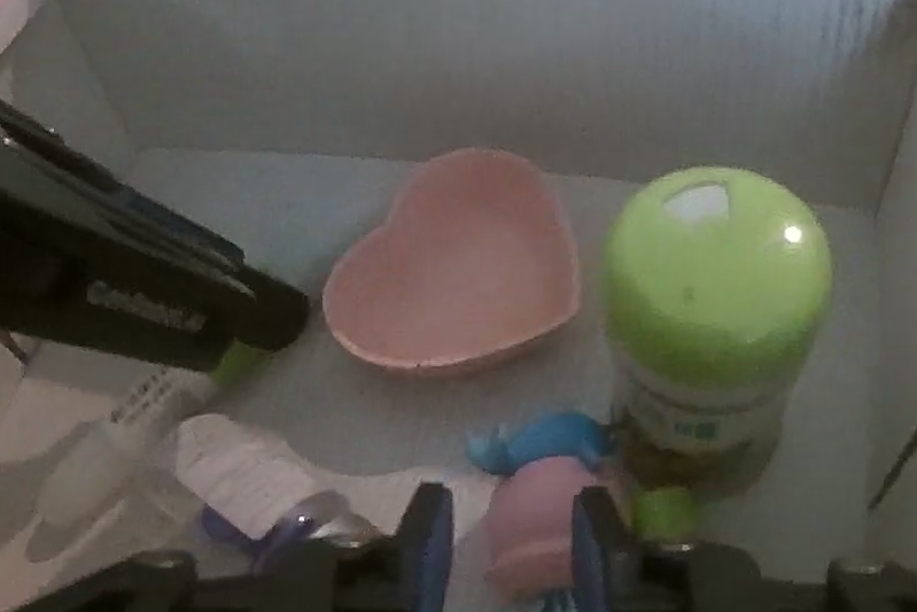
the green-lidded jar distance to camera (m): 0.149
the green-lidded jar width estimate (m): 0.042
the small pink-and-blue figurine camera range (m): 0.185
